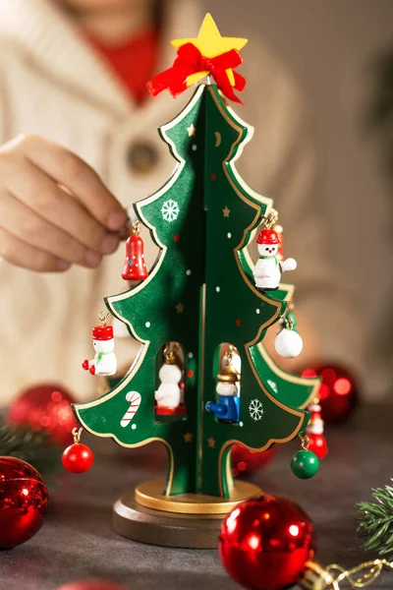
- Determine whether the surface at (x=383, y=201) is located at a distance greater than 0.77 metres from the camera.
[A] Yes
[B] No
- [A]
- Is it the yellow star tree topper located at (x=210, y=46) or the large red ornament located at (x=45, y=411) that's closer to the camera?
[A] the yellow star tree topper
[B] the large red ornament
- [A]
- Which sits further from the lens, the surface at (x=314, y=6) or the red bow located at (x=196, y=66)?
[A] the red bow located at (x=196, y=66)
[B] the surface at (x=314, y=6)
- [B]
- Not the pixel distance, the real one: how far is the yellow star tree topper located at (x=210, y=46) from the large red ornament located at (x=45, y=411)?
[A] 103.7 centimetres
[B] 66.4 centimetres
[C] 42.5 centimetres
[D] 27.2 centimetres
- [D]
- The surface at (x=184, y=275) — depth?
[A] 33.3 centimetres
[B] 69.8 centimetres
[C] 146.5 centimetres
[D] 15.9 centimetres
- [B]
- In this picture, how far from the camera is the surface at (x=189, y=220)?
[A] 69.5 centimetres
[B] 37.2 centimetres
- [A]
